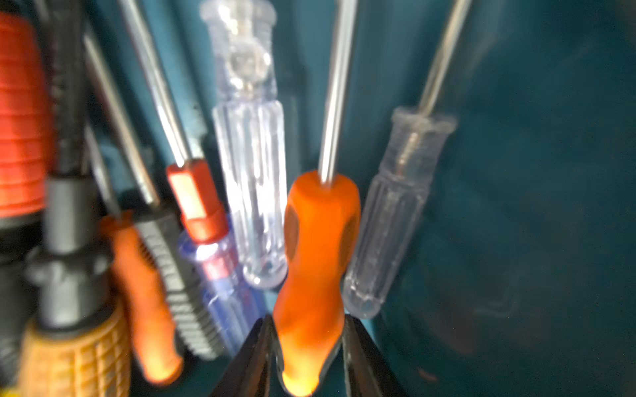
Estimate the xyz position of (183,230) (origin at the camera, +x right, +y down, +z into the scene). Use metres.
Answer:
(-0.049, 0.011, 0.087)

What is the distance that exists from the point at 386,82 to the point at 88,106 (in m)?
0.094

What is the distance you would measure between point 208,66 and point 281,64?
0.074 feet

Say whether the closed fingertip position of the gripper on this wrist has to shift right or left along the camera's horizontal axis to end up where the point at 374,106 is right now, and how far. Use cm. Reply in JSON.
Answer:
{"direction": "right", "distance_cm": 2.0}

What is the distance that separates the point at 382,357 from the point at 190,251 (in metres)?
0.074

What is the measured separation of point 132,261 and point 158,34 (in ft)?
0.234

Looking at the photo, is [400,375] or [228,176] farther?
[400,375]

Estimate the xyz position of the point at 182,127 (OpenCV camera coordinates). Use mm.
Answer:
(-43, -23, 75)

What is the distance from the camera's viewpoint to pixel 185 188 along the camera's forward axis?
0.074 meters

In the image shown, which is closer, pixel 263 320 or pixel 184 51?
pixel 184 51

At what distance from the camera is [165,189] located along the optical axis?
88mm

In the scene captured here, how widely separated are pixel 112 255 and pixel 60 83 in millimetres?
47

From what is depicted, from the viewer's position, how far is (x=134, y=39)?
61 millimetres

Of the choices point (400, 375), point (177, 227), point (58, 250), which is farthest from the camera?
point (400, 375)

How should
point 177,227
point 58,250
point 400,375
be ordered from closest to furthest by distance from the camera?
point 58,250 → point 177,227 → point 400,375

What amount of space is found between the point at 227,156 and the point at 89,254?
49 millimetres

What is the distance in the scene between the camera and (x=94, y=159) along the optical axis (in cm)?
7.4

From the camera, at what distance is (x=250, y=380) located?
61 mm

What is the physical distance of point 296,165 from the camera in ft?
0.273

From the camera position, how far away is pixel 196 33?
0.063 meters

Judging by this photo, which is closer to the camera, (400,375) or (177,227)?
(177,227)

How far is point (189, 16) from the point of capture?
2.40 inches

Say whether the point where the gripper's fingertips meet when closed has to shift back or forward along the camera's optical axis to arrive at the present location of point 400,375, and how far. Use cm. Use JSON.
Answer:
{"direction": "forward", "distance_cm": 2.1}

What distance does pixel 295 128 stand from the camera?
0.250 ft

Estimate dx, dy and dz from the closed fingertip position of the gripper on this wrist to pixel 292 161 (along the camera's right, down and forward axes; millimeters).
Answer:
(-7, -64, -13)

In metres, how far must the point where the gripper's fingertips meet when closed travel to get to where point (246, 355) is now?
0.033

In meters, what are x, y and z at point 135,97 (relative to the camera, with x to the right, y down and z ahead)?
(-0.056, -0.032, 0.072)
